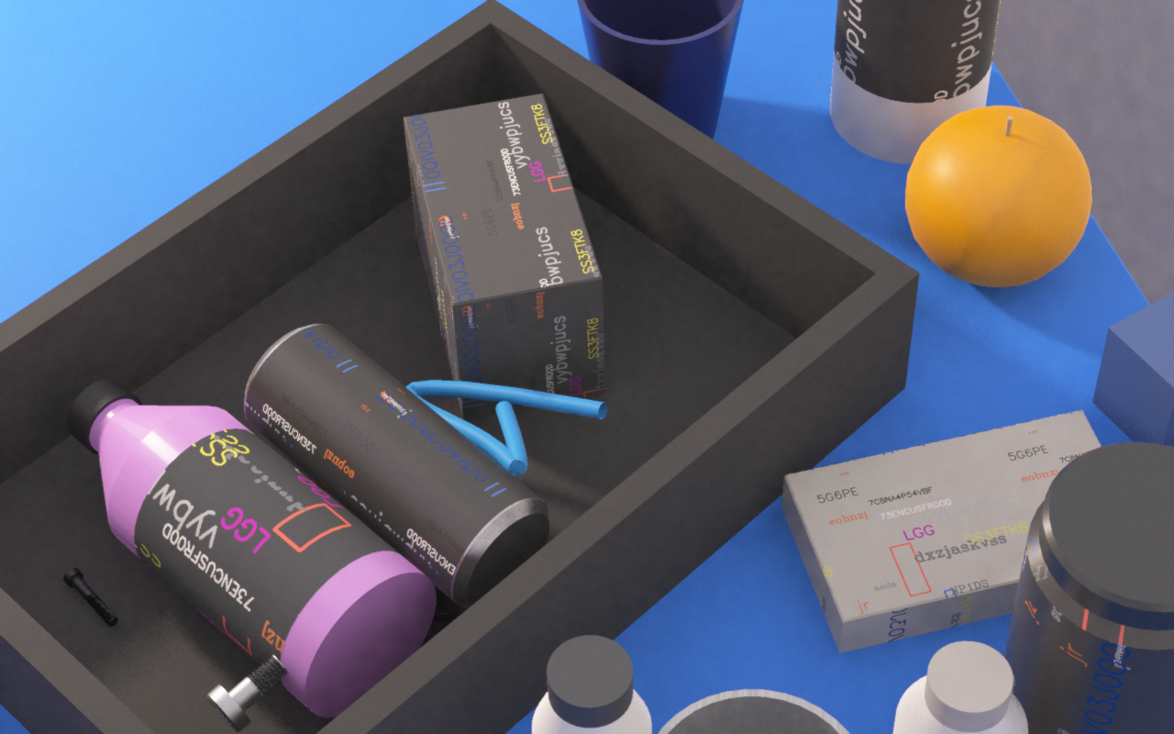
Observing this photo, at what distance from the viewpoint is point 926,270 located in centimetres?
110.6

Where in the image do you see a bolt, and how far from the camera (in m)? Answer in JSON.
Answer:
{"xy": [246, 694], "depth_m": 0.901}

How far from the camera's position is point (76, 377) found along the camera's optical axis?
102.9 cm

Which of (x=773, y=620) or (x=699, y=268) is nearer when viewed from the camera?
(x=773, y=620)

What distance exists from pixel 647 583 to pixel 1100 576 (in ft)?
0.70

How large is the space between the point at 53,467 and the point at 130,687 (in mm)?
124

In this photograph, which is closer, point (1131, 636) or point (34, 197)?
point (1131, 636)

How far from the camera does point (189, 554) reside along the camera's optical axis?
936 mm

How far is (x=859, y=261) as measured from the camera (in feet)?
3.30

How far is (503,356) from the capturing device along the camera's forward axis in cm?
102.1

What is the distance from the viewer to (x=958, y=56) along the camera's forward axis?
1.10m

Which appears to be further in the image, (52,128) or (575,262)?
(52,128)

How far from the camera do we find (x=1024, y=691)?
88.7cm

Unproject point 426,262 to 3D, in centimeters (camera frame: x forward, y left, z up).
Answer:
(109.3, 7.4, 4.8)

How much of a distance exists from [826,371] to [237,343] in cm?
27.5

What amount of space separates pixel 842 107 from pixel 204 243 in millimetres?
319

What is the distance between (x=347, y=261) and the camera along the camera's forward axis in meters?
1.11

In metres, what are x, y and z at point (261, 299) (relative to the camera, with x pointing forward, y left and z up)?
(1.097, 0.150, 0.031)
